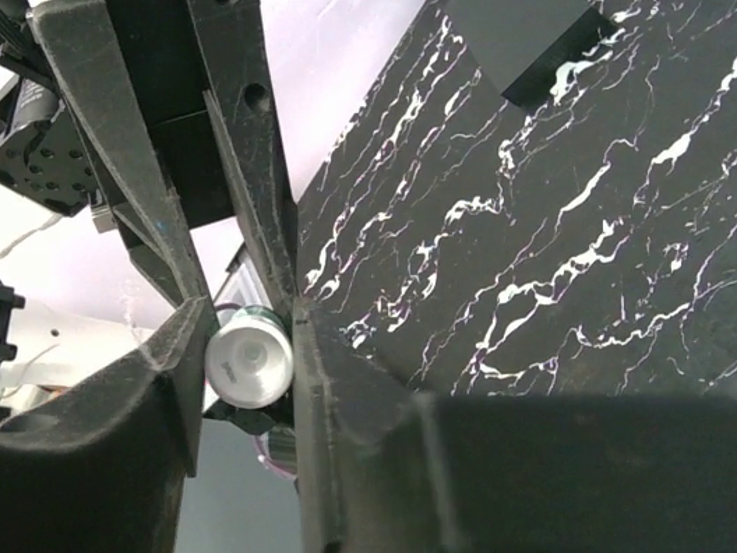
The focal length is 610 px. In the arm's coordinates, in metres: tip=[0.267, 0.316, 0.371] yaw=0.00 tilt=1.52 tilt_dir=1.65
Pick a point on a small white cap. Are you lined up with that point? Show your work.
Small white cap: at (247, 351)
Where the gripper would land if it went straight down: (254, 311)
Error right in the image ≈ -0.006 m
Error up in the image ≈ -0.008 m
Image right, in the arm's axes = (cos(yaw), sin(yaw)) = (cos(0.00), sin(0.00)) = (1.000, 0.000)
Image up, in the arm's axes = (-sin(yaw), cos(yaw)) = (0.000, 1.000)
Move = error right * image right + error up * image up = -0.006 * (1.000, 0.000) + (-0.008) * (0.000, 1.000) = (-0.006, -0.008) m
Target = tip + move = (0.267, 0.316) + (-0.006, -0.008) = (0.261, 0.308) m
Length of the move = sqrt((-0.006)^2 + (-0.008)^2) = 0.010 m
Lined up (within 0.02 m)? 0.010 < 0.02, so yes
